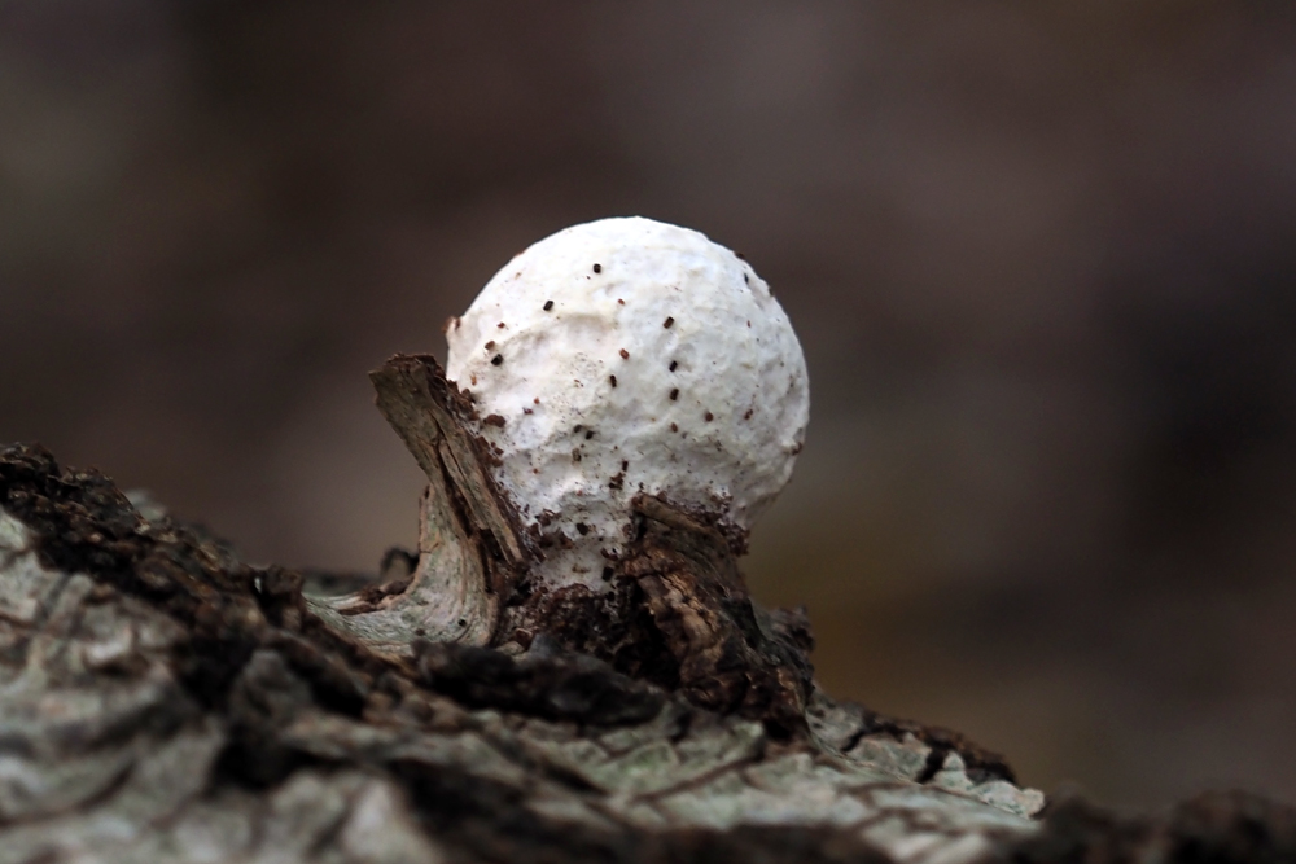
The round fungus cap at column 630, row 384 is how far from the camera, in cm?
~14.8 cm
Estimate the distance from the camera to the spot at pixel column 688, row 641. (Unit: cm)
~13.8 cm
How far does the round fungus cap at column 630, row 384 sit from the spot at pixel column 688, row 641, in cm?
~2.2 cm
